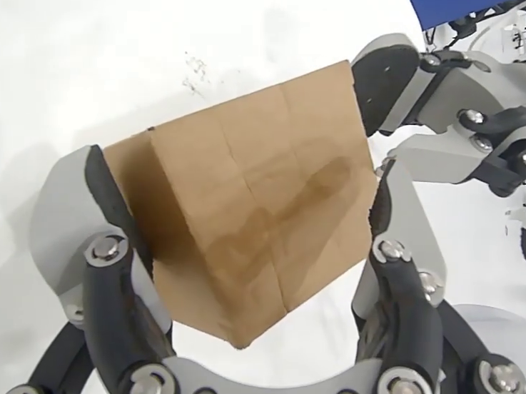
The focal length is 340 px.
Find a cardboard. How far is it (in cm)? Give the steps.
Position in the image: (250, 197)
Edges: (224, 103), (296, 307)
Apparent size = √((296 - 224)² + (307 - 103)²) = 216 px
True size ≈ 8.0 cm
Depth = focal length × true size / apparent size = 340 × 8.0 / 216 = 12.6 cm
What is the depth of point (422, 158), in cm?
15.0
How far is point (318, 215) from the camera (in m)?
0.136
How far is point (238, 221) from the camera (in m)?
0.115
